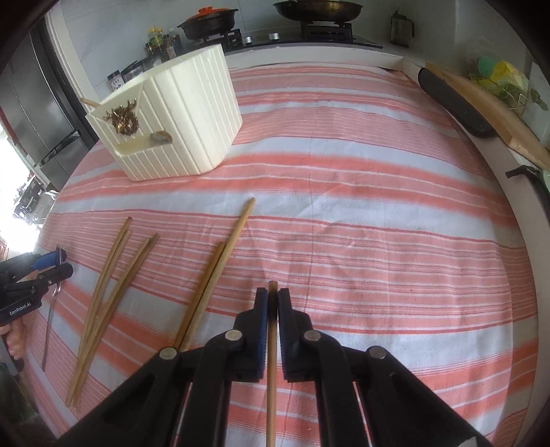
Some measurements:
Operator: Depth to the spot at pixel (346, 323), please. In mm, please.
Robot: 125
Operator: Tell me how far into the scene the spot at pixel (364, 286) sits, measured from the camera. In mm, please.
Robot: 135
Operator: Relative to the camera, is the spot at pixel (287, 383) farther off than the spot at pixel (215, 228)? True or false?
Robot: False
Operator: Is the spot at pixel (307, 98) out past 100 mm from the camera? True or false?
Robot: True
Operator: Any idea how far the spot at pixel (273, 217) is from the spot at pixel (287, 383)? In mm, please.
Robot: 127
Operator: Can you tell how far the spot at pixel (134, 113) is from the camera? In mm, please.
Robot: 146
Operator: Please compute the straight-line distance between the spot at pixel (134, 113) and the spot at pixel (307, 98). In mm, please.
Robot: 251
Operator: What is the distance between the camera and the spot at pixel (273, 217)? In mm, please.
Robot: 176
